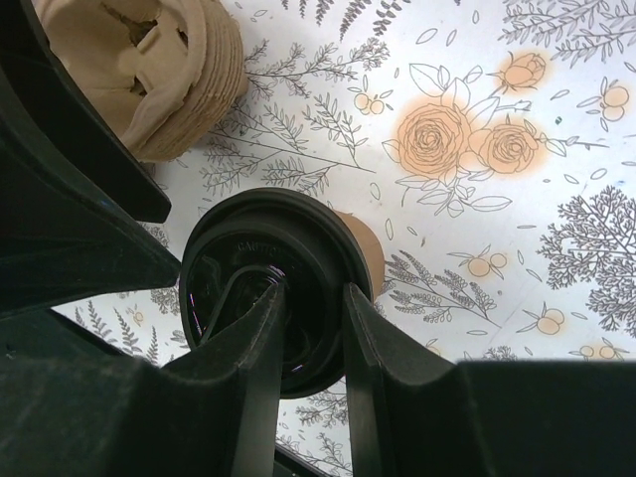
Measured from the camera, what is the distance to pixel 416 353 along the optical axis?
0.082 m

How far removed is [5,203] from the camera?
11.0cm

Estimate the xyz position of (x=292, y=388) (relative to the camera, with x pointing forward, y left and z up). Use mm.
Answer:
(161, 11, -60)

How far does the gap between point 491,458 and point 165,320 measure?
1.035 ft

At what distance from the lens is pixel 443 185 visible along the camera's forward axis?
224mm

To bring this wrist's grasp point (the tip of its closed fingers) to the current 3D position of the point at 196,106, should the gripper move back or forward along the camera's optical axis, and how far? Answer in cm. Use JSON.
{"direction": "forward", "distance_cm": 5.3}

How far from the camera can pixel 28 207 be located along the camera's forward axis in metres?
0.113

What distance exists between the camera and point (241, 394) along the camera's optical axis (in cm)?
6.3

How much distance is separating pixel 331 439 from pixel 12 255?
22.7 cm

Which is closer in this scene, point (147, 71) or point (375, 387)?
point (375, 387)

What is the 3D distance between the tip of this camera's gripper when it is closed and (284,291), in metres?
0.016

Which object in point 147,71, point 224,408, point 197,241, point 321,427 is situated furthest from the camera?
point 321,427

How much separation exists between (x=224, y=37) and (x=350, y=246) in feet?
0.436

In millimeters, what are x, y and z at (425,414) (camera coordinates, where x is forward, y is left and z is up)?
(46, -13, -20)

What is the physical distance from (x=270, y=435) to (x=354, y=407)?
0.074ft

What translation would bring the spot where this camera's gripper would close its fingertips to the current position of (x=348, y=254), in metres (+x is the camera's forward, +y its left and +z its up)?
(0.000, -0.013, 0.015)

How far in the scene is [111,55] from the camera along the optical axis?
244 millimetres

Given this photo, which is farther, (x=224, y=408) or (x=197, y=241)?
(x=197, y=241)

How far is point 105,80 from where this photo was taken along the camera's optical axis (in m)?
0.237

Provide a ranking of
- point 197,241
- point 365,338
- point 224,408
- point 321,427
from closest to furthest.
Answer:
point 224,408 → point 365,338 → point 197,241 → point 321,427

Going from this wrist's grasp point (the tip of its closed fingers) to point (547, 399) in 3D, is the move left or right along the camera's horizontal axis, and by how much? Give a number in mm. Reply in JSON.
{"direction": "right", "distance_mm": 20}

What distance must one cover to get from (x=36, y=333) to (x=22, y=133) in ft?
1.185

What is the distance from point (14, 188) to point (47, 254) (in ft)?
0.089

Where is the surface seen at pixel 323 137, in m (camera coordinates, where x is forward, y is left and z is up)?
(0.247, -0.003, 0.066)

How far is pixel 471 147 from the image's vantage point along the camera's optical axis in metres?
0.217

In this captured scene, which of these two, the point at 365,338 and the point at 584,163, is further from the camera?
the point at 584,163

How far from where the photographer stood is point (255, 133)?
0.263 m
